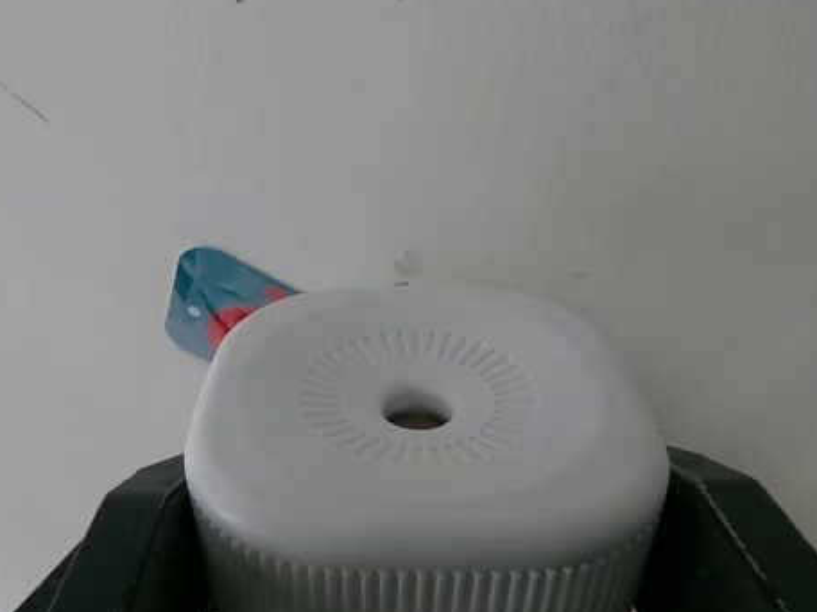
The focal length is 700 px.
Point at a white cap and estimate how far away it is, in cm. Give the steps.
Pixel: (429, 473)
Opposite edges: (201, 525), (653, 525)
Size in pixels = 653 - 201 = 452 px
True size ≈ 4.7 cm
Distance = focal length × true size / size in pixels = 700 × 4.7 / 452 = 7.3 cm
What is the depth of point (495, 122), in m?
0.143
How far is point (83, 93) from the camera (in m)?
0.168
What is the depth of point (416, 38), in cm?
13.7
